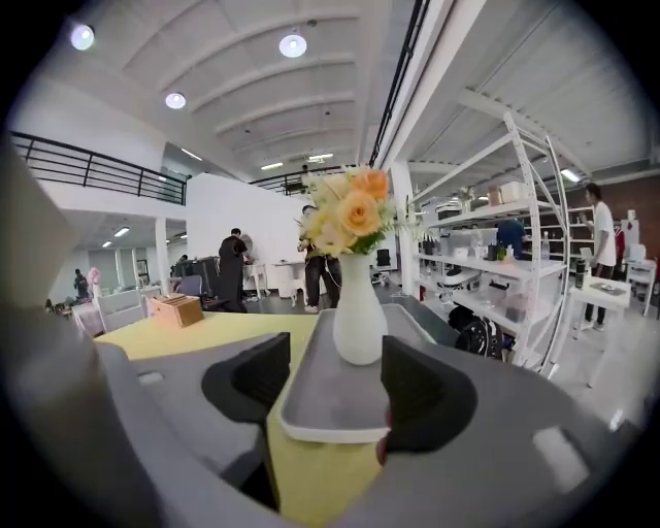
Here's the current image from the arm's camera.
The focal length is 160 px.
(1) What's the distance to the point at (202, 159) from the camera position?
Solution: Approx. 13.8 feet
(2) Quick sanity check: the point at (267, 287) more than 28 feet out from the camera?
Solution: No
(3) Tell me the distance from the viewpoint to the point at (216, 246).
Solution: Approx. 11.6 feet
(4) What distance is the point at (324, 333) from the camera at?
Solution: Approx. 1.2 feet
(5) Which one is deeper in the image, the point at (272, 331) or the point at (301, 298)?
Solution: The point at (301, 298)
(6) depth of the point at (475, 282)
Solution: Approx. 4.3 feet
(7) What distance is there between the point at (267, 287) and the point at (475, 282)?
Solution: Approx. 12.9 feet
(8) What is the Euclidean distance between the point at (324, 333) and the point at (202, 159)?
Solution: Approx. 24.3 feet
